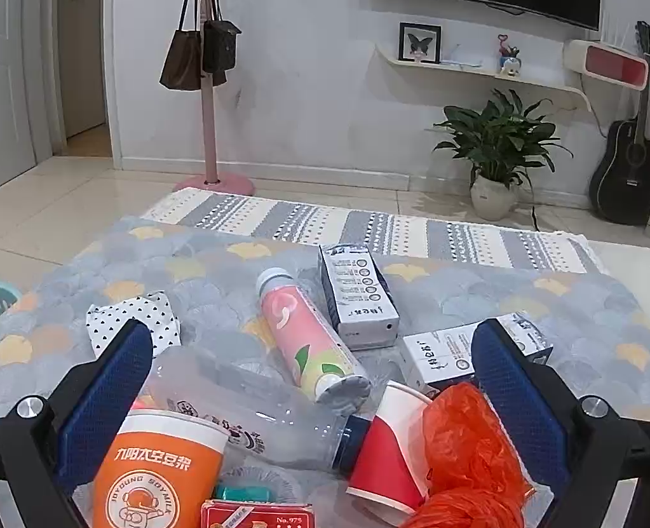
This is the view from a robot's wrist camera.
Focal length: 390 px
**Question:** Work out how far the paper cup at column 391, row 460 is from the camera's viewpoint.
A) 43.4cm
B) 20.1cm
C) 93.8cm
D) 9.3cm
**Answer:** B

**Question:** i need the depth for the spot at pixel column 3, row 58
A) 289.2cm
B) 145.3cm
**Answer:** B

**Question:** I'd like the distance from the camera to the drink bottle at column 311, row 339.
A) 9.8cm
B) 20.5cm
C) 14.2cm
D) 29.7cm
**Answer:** D

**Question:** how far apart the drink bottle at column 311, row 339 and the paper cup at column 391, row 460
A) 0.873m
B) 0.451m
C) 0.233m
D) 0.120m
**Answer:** D

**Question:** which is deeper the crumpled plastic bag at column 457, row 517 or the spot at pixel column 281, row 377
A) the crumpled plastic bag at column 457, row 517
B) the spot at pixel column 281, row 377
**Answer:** B

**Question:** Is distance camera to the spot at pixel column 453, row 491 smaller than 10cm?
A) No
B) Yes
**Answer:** A

